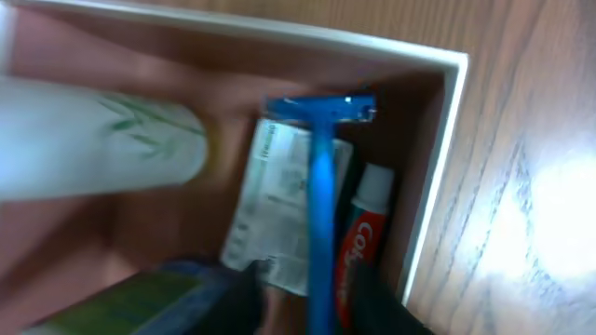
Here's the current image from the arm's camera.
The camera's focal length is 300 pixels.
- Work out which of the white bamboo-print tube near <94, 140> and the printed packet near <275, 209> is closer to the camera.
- The white bamboo-print tube
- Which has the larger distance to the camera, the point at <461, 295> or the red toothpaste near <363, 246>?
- The point at <461, 295>
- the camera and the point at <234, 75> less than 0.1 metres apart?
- Nope
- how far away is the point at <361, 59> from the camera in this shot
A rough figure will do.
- 0.10 metres
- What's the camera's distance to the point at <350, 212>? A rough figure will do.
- 0.15 metres
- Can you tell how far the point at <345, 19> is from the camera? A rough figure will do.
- 0.18 metres
